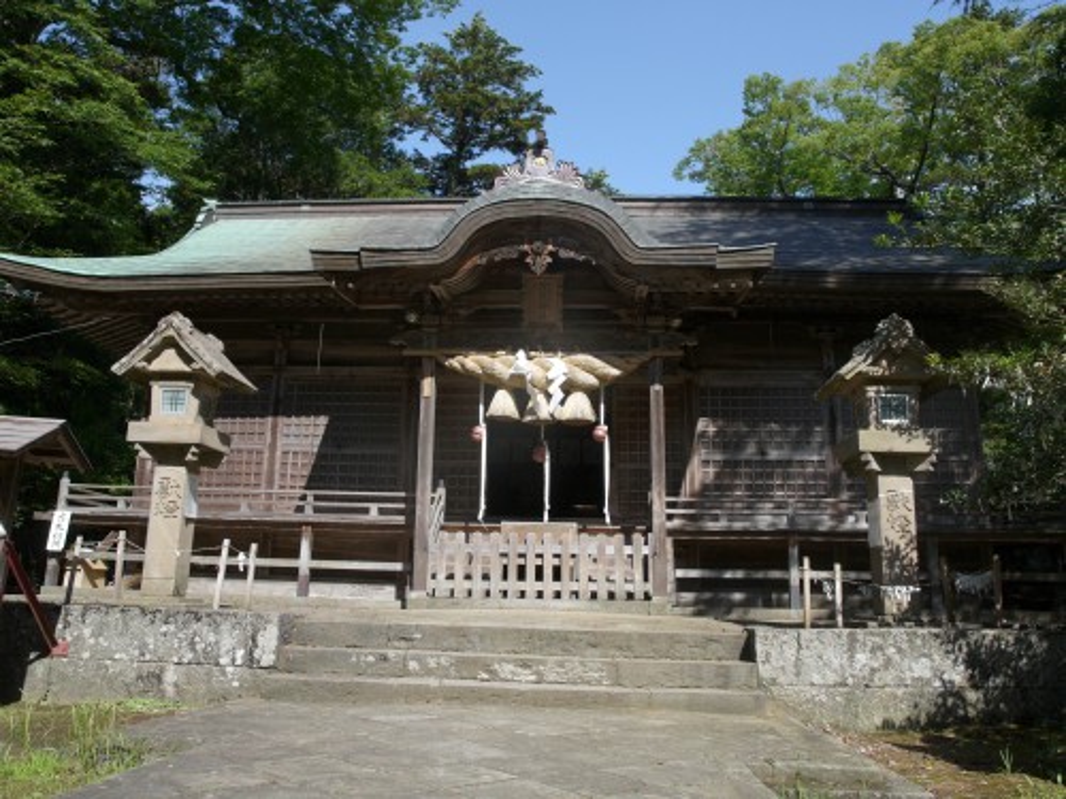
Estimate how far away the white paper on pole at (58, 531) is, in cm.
706.6
